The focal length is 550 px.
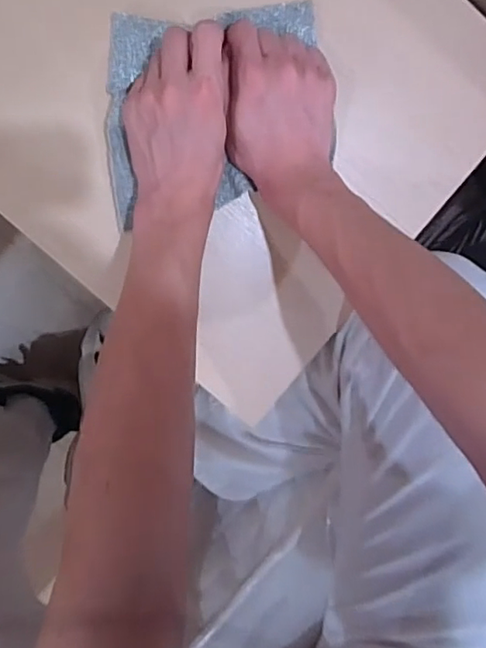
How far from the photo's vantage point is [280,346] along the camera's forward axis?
1.583 ft

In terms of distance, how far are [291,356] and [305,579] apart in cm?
22.9

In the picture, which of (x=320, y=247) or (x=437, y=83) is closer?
(x=320, y=247)

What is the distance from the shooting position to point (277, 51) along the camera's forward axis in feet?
1.274

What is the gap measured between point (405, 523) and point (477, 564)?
2.12 inches

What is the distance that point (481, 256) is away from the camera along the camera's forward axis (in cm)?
52.9

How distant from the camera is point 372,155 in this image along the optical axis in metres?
0.468

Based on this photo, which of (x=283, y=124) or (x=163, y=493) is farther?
(x=283, y=124)

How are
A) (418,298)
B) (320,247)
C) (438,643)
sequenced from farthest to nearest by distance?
(438,643) → (320,247) → (418,298)

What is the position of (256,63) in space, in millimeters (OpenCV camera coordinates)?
(10, -195, 375)

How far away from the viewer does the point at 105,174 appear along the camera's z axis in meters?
0.430

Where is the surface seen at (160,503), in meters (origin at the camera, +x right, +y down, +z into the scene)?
(-0.044, 0.090, 0.313)

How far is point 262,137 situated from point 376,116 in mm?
130

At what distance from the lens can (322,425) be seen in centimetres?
51.5

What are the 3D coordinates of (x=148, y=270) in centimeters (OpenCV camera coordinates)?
(-6.5, -4.0, 36.8)

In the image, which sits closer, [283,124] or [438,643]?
[283,124]

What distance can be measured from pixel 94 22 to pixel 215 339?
285mm

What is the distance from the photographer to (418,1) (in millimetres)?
430

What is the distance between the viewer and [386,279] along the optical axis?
13.09 inches

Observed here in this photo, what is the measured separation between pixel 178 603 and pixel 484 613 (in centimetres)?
26.6

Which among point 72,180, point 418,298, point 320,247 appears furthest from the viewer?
point 72,180

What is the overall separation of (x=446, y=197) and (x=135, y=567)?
373 millimetres

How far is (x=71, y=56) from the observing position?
0.405 meters
